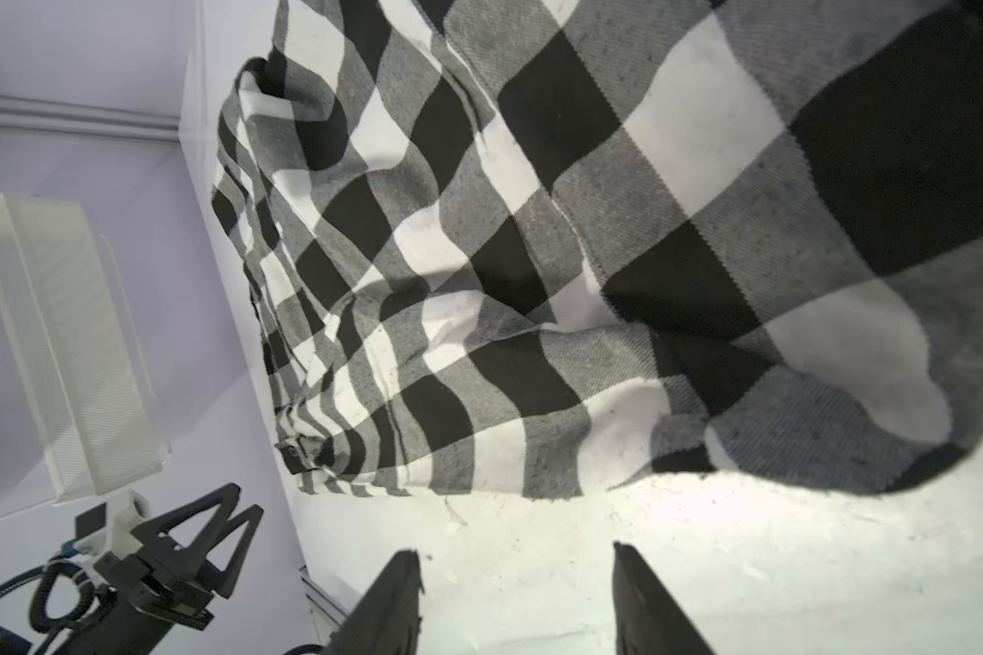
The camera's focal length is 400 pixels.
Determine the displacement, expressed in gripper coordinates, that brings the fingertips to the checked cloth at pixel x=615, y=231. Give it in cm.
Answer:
Right: 4.0cm, up: 5.4cm, forward: 8.8cm
